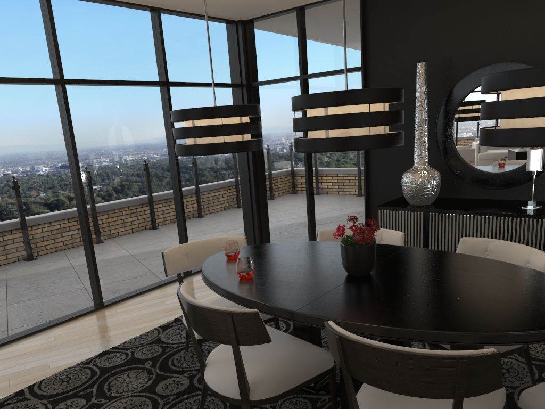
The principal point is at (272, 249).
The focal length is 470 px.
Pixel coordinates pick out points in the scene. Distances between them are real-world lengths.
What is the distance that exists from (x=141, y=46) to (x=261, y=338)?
11.8ft

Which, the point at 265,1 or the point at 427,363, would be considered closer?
the point at 427,363

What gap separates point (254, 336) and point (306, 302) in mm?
285

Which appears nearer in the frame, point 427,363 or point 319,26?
point 427,363

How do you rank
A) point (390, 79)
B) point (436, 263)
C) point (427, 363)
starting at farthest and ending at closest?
point (390, 79)
point (436, 263)
point (427, 363)

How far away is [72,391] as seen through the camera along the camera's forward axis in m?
2.98

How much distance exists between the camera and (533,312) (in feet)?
6.07

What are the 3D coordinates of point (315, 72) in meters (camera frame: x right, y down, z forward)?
(0.46, -1.89, 5.03)

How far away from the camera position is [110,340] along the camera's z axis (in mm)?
3739

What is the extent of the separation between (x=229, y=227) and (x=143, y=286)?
1.35 m

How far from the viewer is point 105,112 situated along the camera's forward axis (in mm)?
4291

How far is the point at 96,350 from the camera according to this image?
3.57 m

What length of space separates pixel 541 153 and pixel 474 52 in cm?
110

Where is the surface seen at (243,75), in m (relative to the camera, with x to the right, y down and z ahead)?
(-0.34, -2.03, 5.48)

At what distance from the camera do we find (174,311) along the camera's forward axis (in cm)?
423

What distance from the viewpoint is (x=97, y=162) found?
428cm

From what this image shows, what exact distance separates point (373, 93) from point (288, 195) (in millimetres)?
3629

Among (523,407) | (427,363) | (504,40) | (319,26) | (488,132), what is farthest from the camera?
(319,26)

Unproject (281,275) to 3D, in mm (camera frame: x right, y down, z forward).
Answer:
(50, 138, 2541)

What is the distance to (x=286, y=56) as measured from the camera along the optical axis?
17.1ft

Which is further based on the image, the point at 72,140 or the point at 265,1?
the point at 265,1

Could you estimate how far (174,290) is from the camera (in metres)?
4.80

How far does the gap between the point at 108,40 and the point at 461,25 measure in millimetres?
3119
